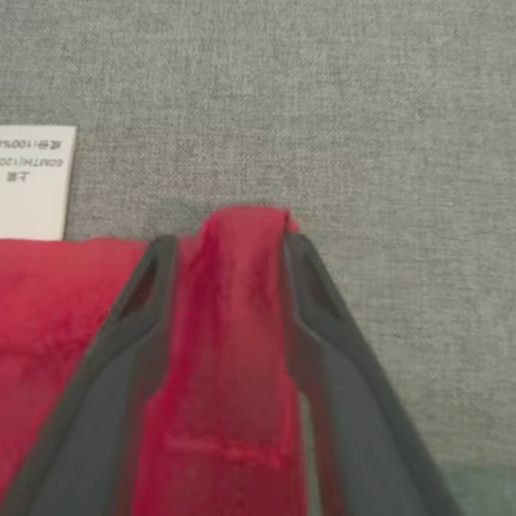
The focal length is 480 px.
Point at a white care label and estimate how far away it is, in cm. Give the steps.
Position in the image: (13, 205)
Endpoints: (13, 238), (21, 126)
Size in the image = sqrt((21 - 13)**2 + (238 - 126)**2) = 112 px
Real size ~ 2.9 cm
Depth = focal length * real size / size in the image = 480 * 2.9 / 112 = 12.4 cm
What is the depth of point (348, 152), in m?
0.125
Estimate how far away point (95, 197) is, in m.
0.122
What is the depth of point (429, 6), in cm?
13.5
